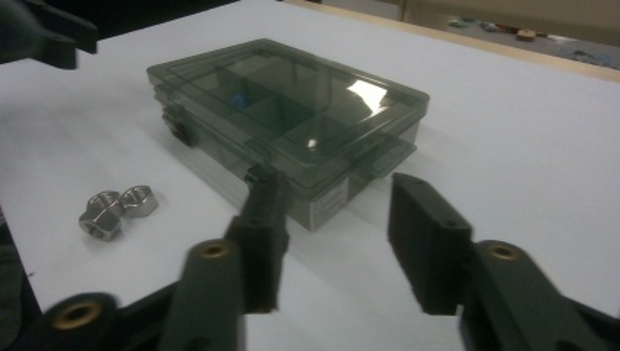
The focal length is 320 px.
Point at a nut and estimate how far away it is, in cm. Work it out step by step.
Pixel: (138, 201)
Edges: (132, 189), (145, 215)
Apparent size = √((145 − 132)² + (215 − 189)²) = 29 px
Physical size ≈ 2.1 cm
Depth = focal length × physical size / apparent size = 320 × 2.1 / 29 = 23.2 cm
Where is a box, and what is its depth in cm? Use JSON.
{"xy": [268, 106], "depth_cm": 25.7}
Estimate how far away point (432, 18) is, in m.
1.75
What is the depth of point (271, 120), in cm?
26.6
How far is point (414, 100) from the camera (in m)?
0.24
